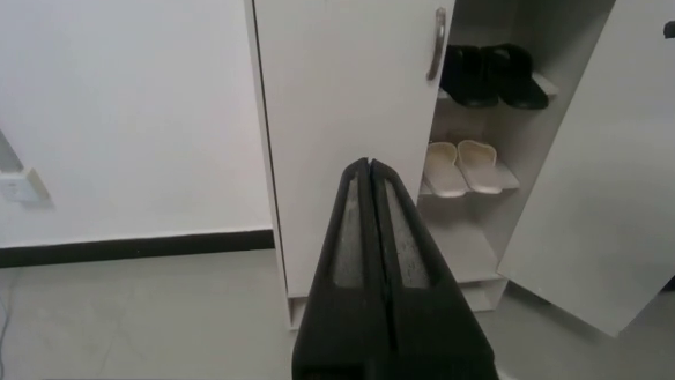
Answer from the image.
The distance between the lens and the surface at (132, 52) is 71.0 centimetres.
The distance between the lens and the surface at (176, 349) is 84.8 centimetres.
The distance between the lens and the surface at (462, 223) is 95.9 centimetres.
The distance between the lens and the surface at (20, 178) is 81.4 centimetres.
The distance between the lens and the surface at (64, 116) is 76.7 centimetres.
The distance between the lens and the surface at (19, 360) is 81.9 centimetres.
